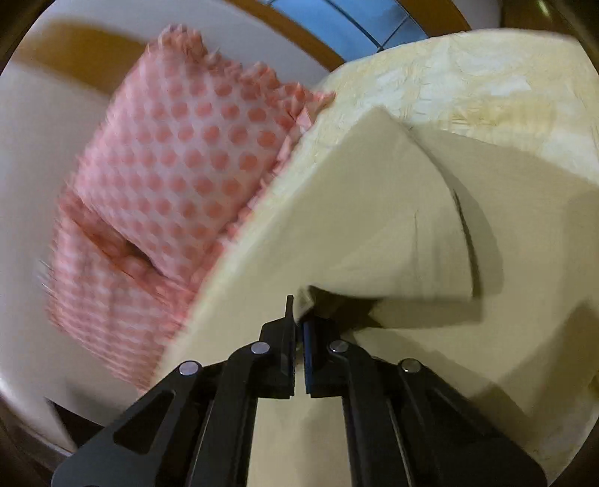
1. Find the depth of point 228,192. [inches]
about 11.6 inches
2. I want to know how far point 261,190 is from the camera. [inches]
about 11.9 inches
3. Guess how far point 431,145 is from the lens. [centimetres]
about 10.0 centimetres
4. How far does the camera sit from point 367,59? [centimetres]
about 24.2 centimetres
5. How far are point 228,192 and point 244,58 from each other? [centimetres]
about 34.1 centimetres
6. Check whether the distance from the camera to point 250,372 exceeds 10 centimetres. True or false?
false
